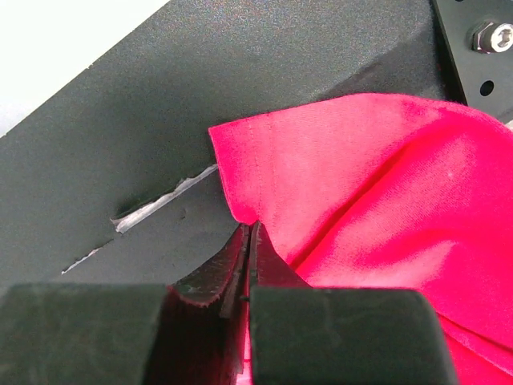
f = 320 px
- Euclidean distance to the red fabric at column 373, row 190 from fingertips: 6 cm
